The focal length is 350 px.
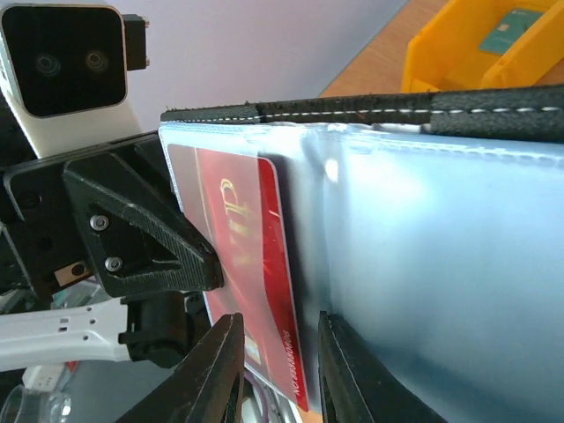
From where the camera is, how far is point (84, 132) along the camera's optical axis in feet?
0.507

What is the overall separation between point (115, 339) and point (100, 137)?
0.301m

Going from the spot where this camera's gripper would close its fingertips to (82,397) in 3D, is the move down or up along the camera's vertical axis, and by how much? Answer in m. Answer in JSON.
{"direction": "down", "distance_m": 0.341}

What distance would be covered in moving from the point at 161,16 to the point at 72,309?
0.415 m

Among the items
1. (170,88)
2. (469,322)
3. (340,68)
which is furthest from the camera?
(340,68)

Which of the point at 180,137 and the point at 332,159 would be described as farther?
the point at 180,137

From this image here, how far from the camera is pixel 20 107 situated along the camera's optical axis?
13.7 centimetres

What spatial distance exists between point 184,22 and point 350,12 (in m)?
0.287

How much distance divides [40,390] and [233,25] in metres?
0.807

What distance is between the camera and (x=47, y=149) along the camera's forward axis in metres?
0.150

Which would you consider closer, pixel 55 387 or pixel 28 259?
pixel 28 259

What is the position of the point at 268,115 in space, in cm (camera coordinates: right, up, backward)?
(-0.3, 2.3, -8.3)

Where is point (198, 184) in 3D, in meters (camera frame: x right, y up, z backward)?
(-0.025, 0.007, -0.106)

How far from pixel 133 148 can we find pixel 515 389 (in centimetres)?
15.7

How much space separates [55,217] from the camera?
14.9cm

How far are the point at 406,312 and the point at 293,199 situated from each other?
0.116 feet

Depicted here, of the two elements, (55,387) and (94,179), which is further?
(55,387)

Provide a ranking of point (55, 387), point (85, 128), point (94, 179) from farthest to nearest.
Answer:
point (55, 387)
point (85, 128)
point (94, 179)

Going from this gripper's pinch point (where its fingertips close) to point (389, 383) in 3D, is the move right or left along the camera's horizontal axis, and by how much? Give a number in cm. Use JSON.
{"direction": "right", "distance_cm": 1.8}

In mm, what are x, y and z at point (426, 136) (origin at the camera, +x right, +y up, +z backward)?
(26, 13, -61)

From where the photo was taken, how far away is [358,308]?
83mm

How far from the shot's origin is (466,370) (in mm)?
67

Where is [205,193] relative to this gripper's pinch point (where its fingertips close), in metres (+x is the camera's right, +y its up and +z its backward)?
(-0.023, 0.039, -0.009)

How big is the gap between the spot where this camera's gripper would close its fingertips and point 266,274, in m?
0.016

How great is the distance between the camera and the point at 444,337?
2.69 inches

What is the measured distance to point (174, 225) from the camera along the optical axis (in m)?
0.121

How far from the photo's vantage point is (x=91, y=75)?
0.142 meters
